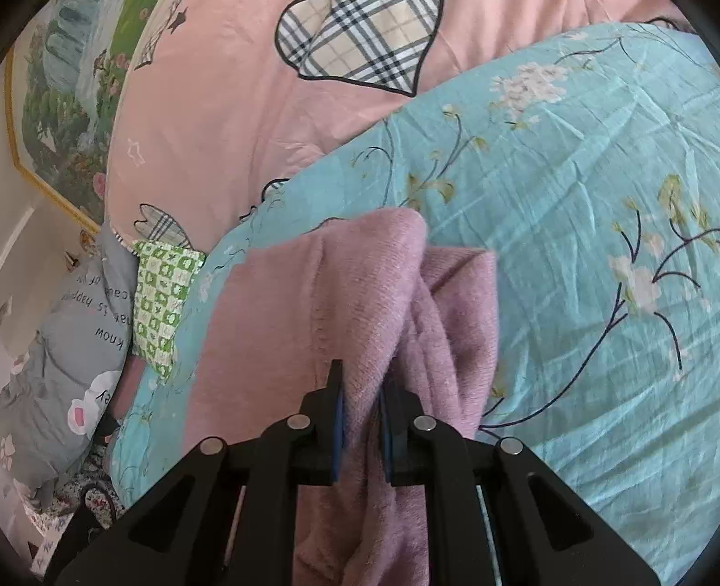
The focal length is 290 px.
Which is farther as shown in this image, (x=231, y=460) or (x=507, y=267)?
(x=507, y=267)

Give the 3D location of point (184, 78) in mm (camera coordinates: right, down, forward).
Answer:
(-226, -278, 236)

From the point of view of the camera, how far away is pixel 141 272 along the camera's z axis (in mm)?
594

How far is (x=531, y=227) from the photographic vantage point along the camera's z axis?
0.420 ft

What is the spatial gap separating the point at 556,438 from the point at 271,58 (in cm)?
39.7

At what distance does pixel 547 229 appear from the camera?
120 mm

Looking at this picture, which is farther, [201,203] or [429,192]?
[201,203]

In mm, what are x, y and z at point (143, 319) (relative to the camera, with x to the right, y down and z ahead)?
(-575, 70, 596)

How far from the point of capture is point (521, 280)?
0.415ft

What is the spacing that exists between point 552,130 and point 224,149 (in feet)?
1.286

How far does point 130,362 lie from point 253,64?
846mm

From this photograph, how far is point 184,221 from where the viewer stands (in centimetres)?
49.6

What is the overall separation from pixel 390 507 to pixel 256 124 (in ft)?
1.303

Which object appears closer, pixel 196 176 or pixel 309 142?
pixel 309 142

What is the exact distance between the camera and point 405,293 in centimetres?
12.3

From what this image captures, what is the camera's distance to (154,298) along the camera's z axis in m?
0.589

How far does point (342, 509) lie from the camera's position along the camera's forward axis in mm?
88

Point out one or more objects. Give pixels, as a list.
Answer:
- turquoise floral quilt (593, 184)
